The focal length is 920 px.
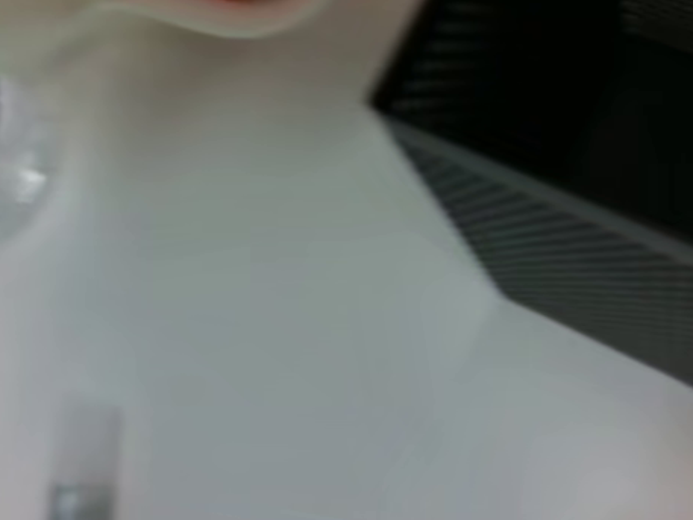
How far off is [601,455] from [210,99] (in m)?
0.142

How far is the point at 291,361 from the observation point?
23.3 centimetres

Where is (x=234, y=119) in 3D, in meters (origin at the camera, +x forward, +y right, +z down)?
(0.257, -0.031, -0.039)

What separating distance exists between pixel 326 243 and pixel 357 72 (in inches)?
1.88

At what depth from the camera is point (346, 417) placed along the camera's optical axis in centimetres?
22.4

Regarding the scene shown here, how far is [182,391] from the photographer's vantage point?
0.789ft

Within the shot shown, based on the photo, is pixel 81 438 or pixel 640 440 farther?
pixel 81 438

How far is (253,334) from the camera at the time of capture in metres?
0.238

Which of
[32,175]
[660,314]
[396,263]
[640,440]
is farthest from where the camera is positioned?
[32,175]

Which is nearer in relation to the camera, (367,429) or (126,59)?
(367,429)

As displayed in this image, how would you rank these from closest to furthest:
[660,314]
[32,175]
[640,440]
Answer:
[660,314]
[640,440]
[32,175]

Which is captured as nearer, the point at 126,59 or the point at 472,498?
the point at 472,498

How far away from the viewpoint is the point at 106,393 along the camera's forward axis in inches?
9.74

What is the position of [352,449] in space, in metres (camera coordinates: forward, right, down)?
(0.222, 0.001, 0.046)

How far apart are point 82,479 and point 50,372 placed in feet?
0.105

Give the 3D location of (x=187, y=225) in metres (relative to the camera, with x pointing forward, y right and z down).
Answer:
(0.253, -0.044, -0.010)

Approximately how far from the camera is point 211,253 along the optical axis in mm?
248

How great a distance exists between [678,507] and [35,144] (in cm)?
19.2

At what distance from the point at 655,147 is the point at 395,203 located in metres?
0.064

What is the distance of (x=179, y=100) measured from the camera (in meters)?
0.264

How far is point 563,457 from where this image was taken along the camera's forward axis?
0.206 metres

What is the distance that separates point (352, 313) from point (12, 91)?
112 mm

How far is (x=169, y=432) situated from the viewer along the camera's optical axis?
239 millimetres
